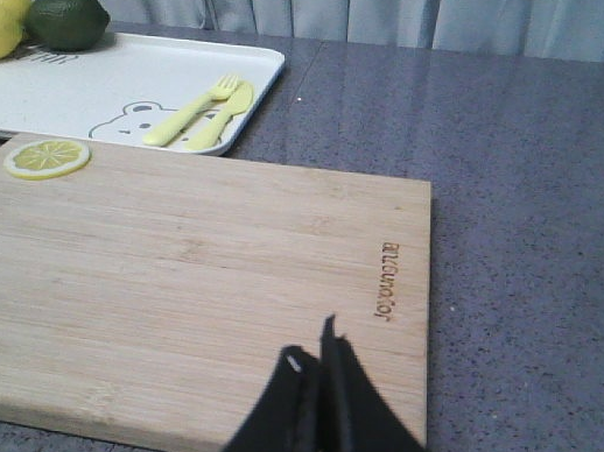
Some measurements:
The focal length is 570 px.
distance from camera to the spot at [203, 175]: 422mm.
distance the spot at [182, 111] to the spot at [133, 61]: 172mm.
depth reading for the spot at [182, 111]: 525mm.
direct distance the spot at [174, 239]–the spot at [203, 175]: 80mm.
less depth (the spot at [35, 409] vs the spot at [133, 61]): The spot at [35, 409].
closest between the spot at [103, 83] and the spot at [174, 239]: The spot at [174, 239].
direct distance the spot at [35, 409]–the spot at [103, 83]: 417mm.
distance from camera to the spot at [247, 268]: 335mm.
